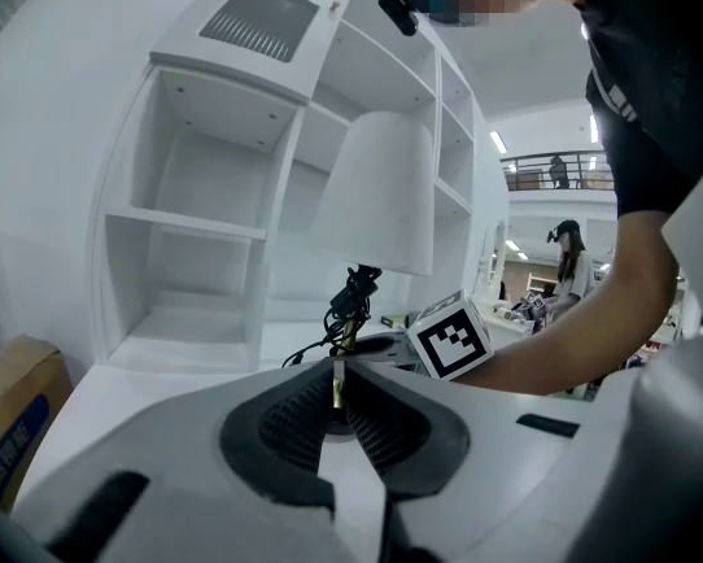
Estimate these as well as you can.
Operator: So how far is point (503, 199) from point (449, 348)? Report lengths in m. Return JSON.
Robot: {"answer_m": 2.246}
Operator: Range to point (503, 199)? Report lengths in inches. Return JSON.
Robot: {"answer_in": 63.8}
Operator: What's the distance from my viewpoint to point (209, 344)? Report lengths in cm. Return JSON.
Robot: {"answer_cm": 34.2}
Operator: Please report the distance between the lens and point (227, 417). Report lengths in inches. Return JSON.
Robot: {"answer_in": 2.1}
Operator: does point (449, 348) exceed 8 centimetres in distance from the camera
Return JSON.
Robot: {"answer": true}
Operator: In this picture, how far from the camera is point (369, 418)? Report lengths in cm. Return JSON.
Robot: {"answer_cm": 8.7}
